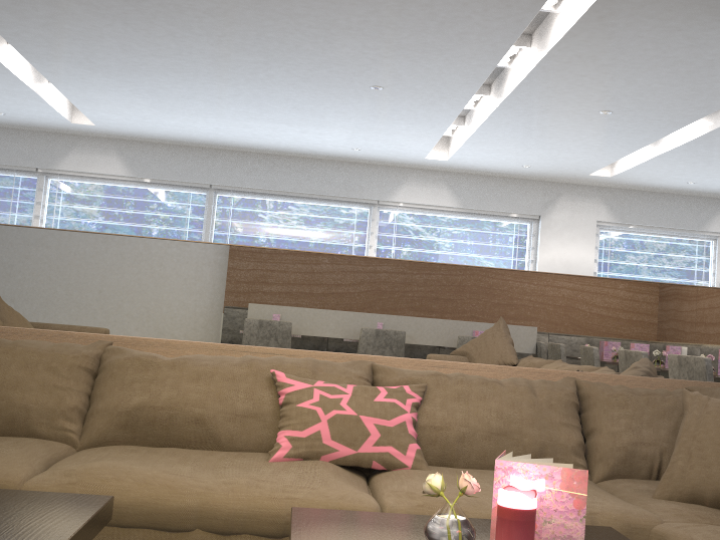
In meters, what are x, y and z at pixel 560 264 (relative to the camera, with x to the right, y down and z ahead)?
(2.18, -0.06, 9.55)

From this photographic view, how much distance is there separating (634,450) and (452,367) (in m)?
0.63

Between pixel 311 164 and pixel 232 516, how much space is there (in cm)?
762

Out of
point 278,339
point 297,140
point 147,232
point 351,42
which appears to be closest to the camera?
point 278,339

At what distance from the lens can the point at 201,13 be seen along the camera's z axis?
514 centimetres

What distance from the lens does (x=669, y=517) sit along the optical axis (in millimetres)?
2135

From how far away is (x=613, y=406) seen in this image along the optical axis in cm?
266

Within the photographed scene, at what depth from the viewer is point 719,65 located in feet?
17.1

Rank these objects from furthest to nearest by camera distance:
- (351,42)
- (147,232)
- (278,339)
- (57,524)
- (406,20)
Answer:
(147,232)
(351,42)
(406,20)
(278,339)
(57,524)

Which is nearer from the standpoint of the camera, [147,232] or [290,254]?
[290,254]

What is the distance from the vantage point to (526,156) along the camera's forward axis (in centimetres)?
836

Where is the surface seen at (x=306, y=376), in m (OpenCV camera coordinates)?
(-0.15, 0.31, 2.59)

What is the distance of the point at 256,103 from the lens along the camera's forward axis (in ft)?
23.7

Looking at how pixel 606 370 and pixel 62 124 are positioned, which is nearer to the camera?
pixel 606 370

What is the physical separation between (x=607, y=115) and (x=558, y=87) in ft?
2.66

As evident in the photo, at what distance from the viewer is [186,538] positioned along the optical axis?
79.0 inches

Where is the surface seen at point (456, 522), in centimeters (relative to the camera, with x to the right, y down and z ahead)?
(17, 43, 153)

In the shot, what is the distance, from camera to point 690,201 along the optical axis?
9695mm

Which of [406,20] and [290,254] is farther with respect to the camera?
[406,20]

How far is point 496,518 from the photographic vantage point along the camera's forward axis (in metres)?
1.53

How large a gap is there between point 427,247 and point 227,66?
3.98 m

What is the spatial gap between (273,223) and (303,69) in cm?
346

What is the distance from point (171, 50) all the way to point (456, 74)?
1918 mm
